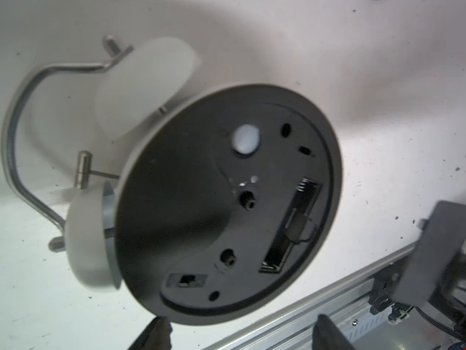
If this photo were flipped top-to-bottom, on which side of centre would the bright metal carry handle be: left or right?
Left
To find the alarm clock in the image after spotting the bright metal carry handle, should I look left or right?
Right
